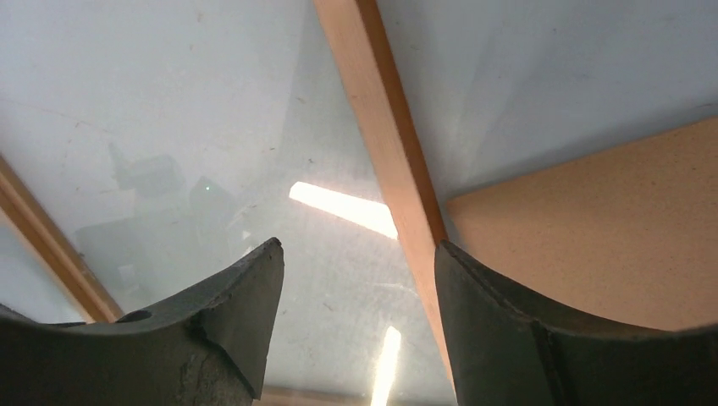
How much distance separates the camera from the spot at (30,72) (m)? 0.219 meters
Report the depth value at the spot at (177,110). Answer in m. 0.193 meters
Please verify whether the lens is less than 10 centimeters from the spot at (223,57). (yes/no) no
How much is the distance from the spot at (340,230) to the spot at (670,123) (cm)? 14.1 centimeters
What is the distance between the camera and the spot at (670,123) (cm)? 12.0 centimeters
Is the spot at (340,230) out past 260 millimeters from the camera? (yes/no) no
